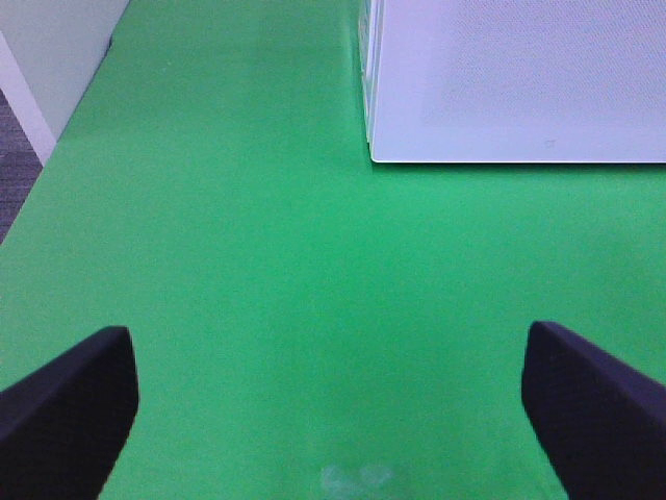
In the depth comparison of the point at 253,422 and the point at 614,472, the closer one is the point at 614,472.
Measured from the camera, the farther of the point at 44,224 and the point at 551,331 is the point at 44,224.
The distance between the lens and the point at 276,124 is 57.2 cm.
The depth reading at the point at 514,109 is 46.8 cm.
